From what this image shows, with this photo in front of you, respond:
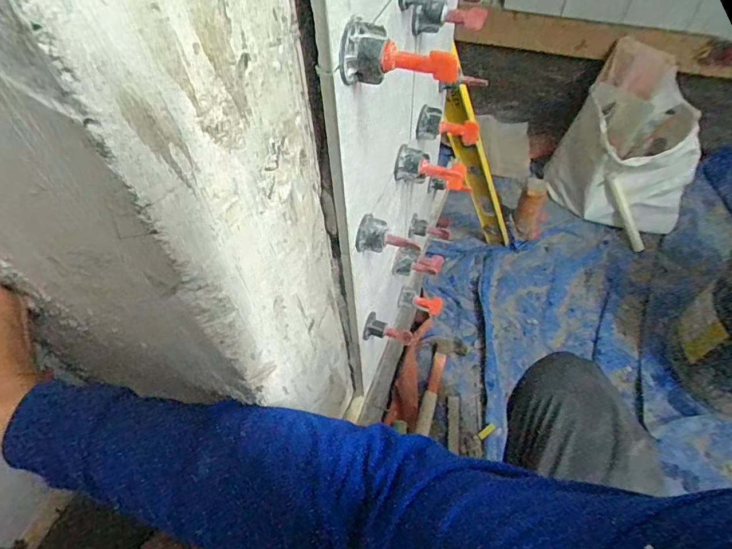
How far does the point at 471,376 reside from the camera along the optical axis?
3.401ft

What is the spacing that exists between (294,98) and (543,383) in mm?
484

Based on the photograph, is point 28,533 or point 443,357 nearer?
point 28,533

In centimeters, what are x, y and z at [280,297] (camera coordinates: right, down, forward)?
(-5.5, 1.5, 29.0)

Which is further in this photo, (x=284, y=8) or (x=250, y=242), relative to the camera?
(x=250, y=242)

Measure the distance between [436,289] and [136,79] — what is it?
1.04 meters

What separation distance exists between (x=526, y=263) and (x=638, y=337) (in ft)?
1.05

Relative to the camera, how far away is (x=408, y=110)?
397 millimetres

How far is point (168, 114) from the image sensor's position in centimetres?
15.7

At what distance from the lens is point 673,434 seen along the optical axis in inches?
37.33

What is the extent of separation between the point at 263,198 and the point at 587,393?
0.50 m

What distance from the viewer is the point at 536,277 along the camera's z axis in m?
1.22

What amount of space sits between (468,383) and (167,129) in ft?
3.18

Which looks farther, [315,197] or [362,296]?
[362,296]

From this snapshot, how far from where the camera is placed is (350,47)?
23.4 cm

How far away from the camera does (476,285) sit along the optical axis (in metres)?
1.19

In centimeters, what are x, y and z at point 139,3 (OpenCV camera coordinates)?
(-6.8, -8.1, 13.4)

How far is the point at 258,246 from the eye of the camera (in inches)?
9.57

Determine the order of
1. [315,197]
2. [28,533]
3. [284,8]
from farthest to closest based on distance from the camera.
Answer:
[28,533], [315,197], [284,8]

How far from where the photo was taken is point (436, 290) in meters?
1.15

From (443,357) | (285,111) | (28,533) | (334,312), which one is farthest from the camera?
(443,357)

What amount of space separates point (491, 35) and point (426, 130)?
112.5 cm

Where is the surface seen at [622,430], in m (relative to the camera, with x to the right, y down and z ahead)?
(0.316, 0.192, 0.553)
